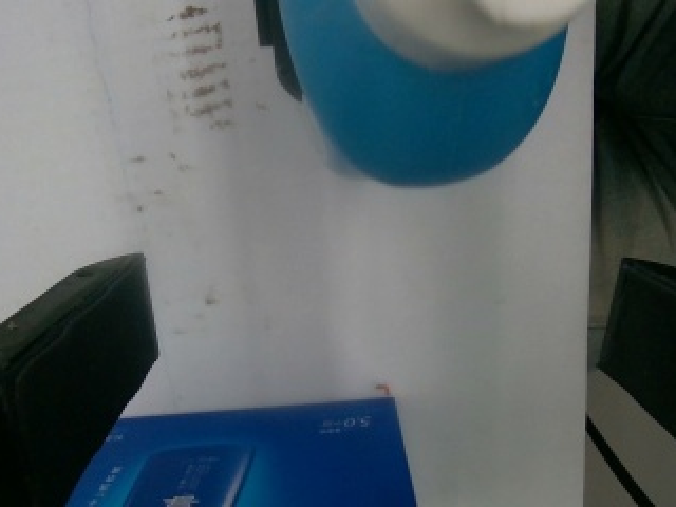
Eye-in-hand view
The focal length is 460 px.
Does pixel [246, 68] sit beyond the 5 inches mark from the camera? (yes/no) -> Yes.
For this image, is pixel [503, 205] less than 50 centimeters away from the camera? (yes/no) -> Yes.
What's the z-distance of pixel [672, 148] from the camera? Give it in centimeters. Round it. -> About 41 centimeters.
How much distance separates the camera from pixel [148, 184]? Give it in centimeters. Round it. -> About 29 centimeters.
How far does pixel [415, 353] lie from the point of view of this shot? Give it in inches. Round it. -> About 13 inches.
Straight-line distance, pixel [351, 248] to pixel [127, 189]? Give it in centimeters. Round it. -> About 15 centimeters.
